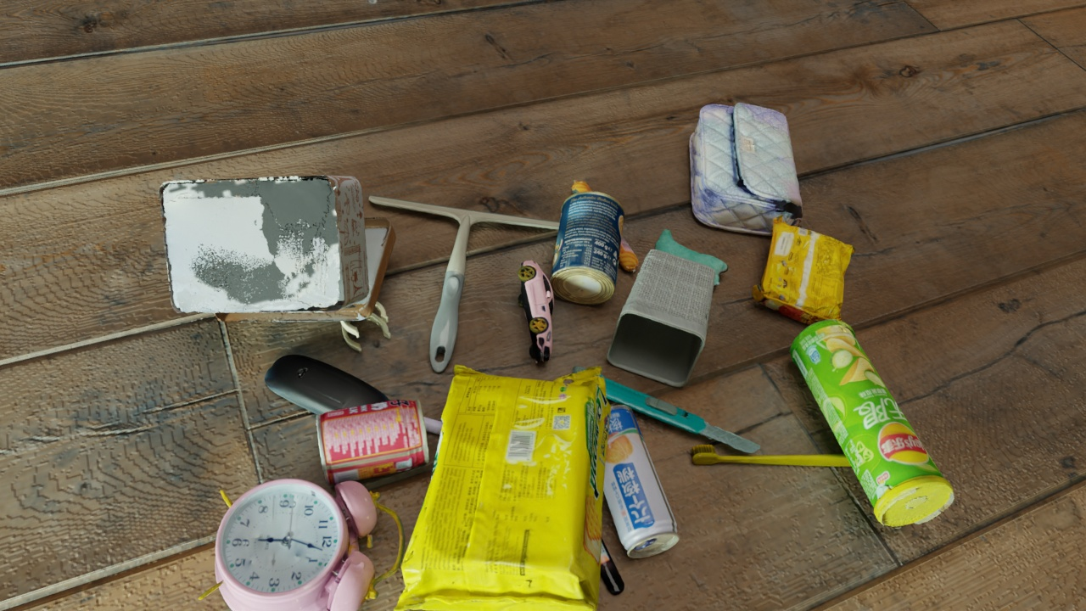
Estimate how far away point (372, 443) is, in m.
0.68
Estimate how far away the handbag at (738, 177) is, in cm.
102.6
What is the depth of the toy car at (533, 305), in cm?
84.5
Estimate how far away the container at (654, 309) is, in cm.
84.3
